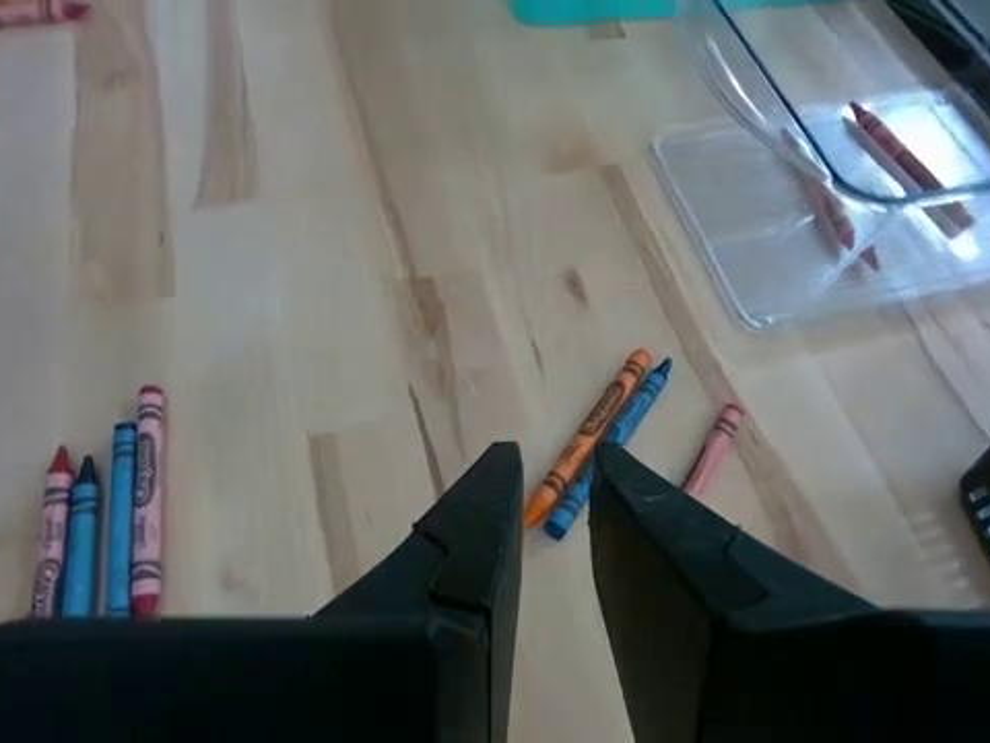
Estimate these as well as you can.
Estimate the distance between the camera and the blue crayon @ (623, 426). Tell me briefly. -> Roughly 10.4 inches.
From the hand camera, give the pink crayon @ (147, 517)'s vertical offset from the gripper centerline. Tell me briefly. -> Estimate: 3.0 inches down.
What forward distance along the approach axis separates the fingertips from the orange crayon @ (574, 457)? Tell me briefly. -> 5.2 inches or so.
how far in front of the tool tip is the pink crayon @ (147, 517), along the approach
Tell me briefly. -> Around 4.2 inches forward.
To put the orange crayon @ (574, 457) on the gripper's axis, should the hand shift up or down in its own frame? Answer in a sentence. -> You'd move down.
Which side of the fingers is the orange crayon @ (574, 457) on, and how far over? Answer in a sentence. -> It comes to 0.7 inches to the right.
